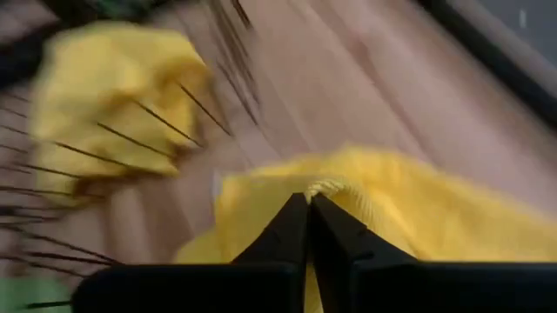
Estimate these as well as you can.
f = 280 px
Width-wise, the cloth at (118, 64) comes in at 16.7cm.
